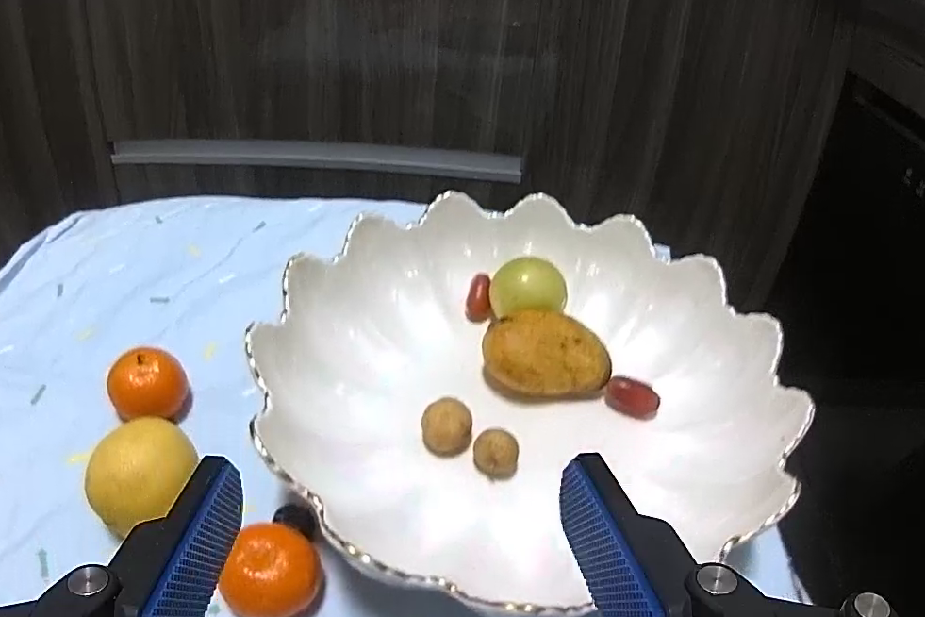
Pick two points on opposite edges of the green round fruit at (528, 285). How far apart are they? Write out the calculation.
True span ≈ 4.7 cm
Endpoints: (489, 290), (564, 282)
Span in pixels = √((564 − 489)² + (290 − 282)²) = 75 px
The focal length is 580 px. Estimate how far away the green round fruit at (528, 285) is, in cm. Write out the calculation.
Distance from the camera = focal length × true span / span in pixels = 580 × 4.7 / 75 = 36.3 cm
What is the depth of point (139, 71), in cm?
68.6
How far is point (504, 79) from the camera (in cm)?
66.0
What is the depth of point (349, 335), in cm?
34.1
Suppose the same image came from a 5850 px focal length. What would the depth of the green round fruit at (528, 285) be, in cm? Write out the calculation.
Distance from the camera = focal length × true span / span in pixels = 5850 × 4.7 / 75 = 366.6 cm
